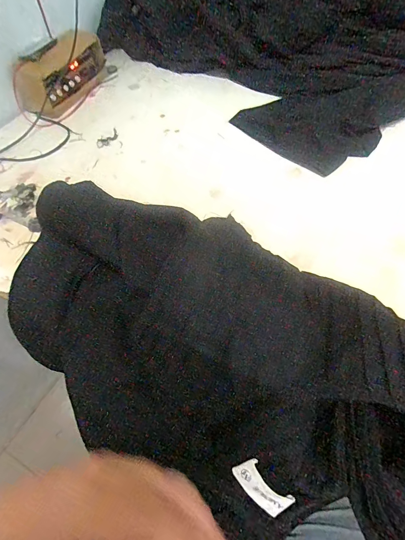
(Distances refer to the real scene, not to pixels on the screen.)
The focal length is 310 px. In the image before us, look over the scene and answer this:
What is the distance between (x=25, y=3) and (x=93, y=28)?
0.416ft

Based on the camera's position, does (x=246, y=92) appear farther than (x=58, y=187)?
Yes

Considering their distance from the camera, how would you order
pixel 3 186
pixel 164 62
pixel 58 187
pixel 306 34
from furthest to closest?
pixel 164 62
pixel 306 34
pixel 3 186
pixel 58 187

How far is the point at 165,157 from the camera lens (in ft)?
1.763

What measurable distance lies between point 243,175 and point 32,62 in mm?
413

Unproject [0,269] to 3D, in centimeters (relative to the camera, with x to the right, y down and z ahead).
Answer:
(-27.5, -0.1, 42.8)

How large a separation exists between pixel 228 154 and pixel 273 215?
0.153m

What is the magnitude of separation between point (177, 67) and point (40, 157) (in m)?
0.364

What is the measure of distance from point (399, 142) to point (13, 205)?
634 mm

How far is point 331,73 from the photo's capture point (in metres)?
0.552

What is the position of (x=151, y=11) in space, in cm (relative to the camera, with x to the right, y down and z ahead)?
(-11.8, -59.4, 72.4)

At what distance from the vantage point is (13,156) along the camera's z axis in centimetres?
55.2

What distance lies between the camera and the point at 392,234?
438 mm

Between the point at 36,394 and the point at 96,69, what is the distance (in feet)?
2.871

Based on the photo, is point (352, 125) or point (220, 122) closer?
point (352, 125)

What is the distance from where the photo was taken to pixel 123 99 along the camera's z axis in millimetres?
628

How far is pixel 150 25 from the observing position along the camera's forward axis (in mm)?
725

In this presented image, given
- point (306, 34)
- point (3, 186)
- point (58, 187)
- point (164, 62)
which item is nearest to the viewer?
point (58, 187)

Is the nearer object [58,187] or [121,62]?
[58,187]

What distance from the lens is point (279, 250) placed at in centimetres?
42.5

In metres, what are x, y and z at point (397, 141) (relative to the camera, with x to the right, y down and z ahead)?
(0.325, -0.215, 0.525)

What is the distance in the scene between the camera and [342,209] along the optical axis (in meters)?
0.462

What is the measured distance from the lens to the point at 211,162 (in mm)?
530
